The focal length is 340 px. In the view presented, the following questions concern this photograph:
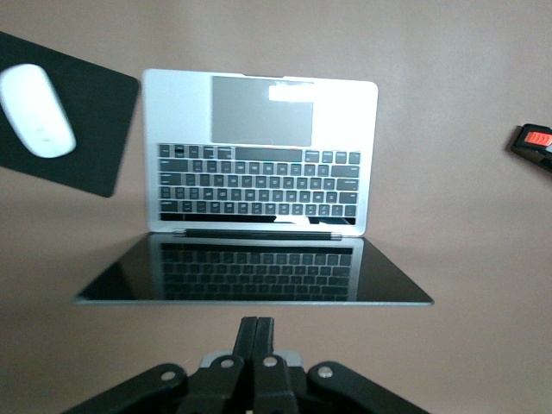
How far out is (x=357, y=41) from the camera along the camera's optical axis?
1.434ft

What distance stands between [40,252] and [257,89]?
368mm

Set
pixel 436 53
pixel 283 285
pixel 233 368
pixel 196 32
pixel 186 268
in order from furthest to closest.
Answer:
pixel 436 53 → pixel 196 32 → pixel 186 268 → pixel 283 285 → pixel 233 368

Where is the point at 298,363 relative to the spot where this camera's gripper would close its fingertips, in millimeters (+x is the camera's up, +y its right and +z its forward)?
(-3, 19, -21)

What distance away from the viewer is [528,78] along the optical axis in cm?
46.3

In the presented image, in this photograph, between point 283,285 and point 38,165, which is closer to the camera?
point 283,285

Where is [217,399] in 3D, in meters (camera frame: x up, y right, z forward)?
(-0.052, -0.017, 0.091)

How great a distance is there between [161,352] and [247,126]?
35.2 centimetres

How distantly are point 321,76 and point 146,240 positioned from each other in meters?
0.31

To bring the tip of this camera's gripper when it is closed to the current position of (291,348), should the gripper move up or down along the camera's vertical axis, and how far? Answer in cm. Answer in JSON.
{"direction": "down", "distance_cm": 14.7}

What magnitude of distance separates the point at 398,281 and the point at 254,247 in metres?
0.17

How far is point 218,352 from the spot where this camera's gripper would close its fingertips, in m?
0.38

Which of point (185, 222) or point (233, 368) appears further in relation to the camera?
point (185, 222)

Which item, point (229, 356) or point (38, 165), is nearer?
point (229, 356)

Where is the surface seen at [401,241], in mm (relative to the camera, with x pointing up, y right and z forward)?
(-46, 181, 492)

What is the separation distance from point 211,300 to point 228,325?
0.785 ft

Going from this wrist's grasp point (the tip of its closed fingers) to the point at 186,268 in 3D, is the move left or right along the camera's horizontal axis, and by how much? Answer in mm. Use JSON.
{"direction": "left", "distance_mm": 84}

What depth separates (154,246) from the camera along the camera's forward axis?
405mm

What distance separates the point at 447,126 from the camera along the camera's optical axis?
0.47 metres

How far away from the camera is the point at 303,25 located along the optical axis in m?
0.43

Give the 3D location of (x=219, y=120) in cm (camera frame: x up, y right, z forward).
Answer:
(11.8, -7.7, 43.5)

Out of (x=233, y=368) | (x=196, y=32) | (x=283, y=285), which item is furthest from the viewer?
(x=196, y=32)

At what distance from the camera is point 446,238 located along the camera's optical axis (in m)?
0.50

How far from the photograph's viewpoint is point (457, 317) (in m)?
0.52

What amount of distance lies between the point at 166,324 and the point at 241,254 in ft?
0.64

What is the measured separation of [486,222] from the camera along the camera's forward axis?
497 mm

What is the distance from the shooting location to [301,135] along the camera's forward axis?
447 millimetres
